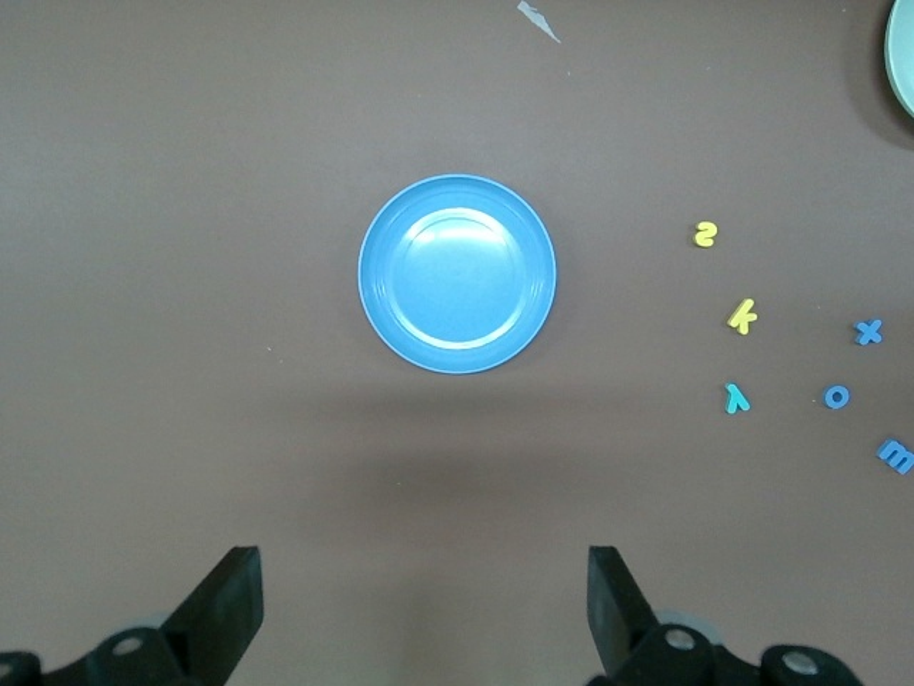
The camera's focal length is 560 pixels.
Side offset from my fingertips to the blue plate @ (459, 257)?
Answer:
right 0.007 metres
In the gripper's frame of reference, is the blue plate @ (459, 257) up or down from the jaws' axis, and how much?
Answer:
up 0.119 metres
How far is it, along the gripper's heading, from the fingertips to the blue plate @ (459, 257)?
Answer:
about 0.412 metres
